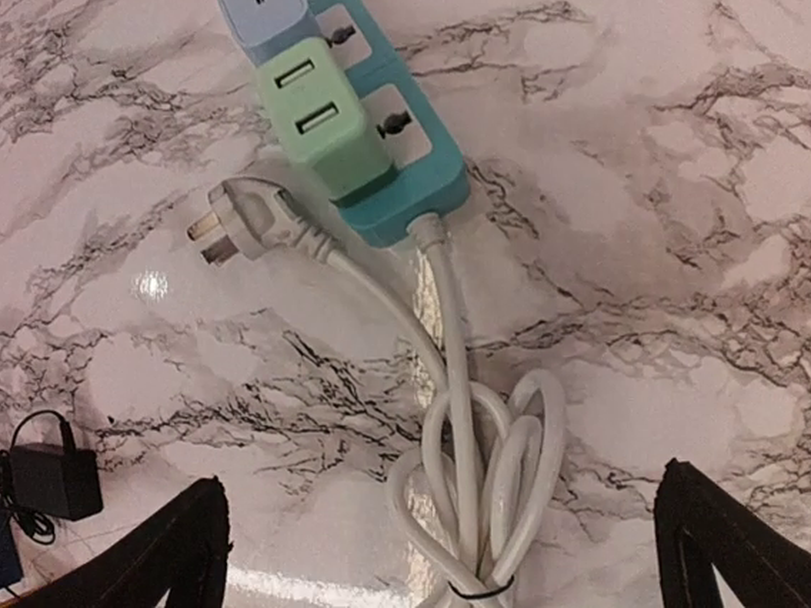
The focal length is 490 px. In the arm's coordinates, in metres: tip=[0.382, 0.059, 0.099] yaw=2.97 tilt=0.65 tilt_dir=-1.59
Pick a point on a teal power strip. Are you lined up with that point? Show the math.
Teal power strip: at (431, 183)
Going straight down, the gripper lands at: (457, 448)
Error right in the picture ≈ -0.007 m
Error up in the picture ≈ 0.092 m
Picture right, in the arm's axes = (cos(yaw), sin(yaw)) = (cos(2.97), sin(2.97)) = (-0.985, 0.171)
Picture up, in the arm's axes = (-sin(yaw), cos(yaw)) = (-0.171, -0.985)
Move = error right * picture right + error up * picture up = -0.007 * (-0.985, 0.171) + 0.092 * (-0.171, -0.985) = (-0.009, -0.092) m
Goal = tip + move = (0.382, 0.059) + (-0.009, -0.092) = (0.373, -0.033) m
Length of the move = sqrt((-0.009)^2 + (-0.092)^2) = 0.092 m
Lined up (within 0.02 m)? 0.092 >= 0.02, so no
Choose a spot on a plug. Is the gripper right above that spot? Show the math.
Plug: at (326, 133)
Going straight down, the gripper lands at: (457, 448)
Error right in the picture ≈ -0.032 m
Error up in the picture ≈ 0.093 m
Picture right, in the arm's axes = (cos(yaw), sin(yaw)) = (cos(2.97), sin(2.97)) = (-0.985, 0.171)
Picture up, in the arm's axes = (-sin(yaw), cos(yaw)) = (-0.171, -0.985)
Move = error right * picture right + error up * picture up = -0.032 * (-0.985, 0.171) + 0.093 * (-0.171, -0.985) = (0.016, -0.097) m
Goal = tip + move = (0.382, 0.059) + (0.016, -0.097) = (0.398, -0.038) m
Length of the move = sqrt(0.016^2 + (-0.097)^2) = 0.098 m
Lined up (within 0.02 m)? 0.098 >= 0.02, so no
